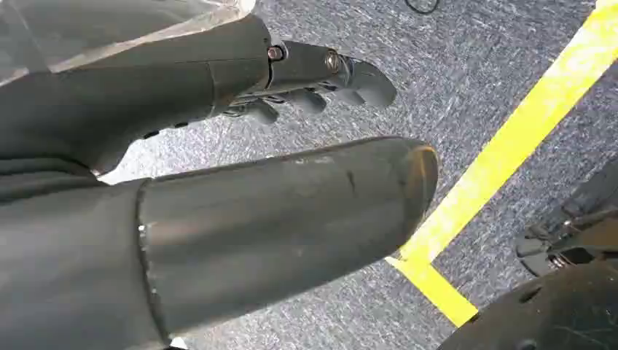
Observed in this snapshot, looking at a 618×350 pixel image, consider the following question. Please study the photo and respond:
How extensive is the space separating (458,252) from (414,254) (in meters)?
0.080

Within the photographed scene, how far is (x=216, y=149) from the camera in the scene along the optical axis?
3.056ft

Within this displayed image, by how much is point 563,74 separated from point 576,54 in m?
0.029

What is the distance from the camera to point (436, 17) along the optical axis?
555mm

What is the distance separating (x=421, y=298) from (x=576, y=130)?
0.381 m

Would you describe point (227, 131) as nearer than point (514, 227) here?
No

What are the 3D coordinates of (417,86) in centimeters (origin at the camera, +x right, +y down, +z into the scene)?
(19.2, -16.8, 58.0)

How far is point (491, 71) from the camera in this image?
51.1cm

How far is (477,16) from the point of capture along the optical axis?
51.8 centimetres

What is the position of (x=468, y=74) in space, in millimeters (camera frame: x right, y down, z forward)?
(264, -176, 530)

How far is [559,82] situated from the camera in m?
0.464

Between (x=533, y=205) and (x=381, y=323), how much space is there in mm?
369

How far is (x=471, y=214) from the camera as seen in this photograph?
0.543m

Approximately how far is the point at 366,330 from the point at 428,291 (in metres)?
0.176

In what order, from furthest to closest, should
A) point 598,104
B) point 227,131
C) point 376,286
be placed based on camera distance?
point 227,131 → point 376,286 → point 598,104

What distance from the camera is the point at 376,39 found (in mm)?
620

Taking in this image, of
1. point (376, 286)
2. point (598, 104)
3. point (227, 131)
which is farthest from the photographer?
point (227, 131)

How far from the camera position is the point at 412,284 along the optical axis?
0.607 meters

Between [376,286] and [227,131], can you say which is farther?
[227,131]

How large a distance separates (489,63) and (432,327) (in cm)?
48.4

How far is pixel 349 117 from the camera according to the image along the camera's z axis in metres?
0.668

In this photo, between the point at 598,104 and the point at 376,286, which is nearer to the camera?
the point at 598,104

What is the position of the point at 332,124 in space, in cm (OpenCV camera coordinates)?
(4.0, -11.6, 69.3)
